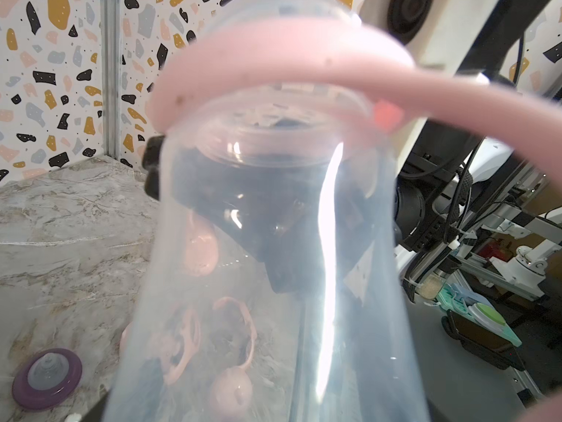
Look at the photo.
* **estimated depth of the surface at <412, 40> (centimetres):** 9.5
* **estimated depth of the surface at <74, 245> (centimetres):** 43.8
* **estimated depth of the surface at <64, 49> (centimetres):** 53.3
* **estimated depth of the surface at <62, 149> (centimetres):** 60.9
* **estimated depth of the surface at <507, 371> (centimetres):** 68.0
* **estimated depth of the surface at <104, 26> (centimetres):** 60.0
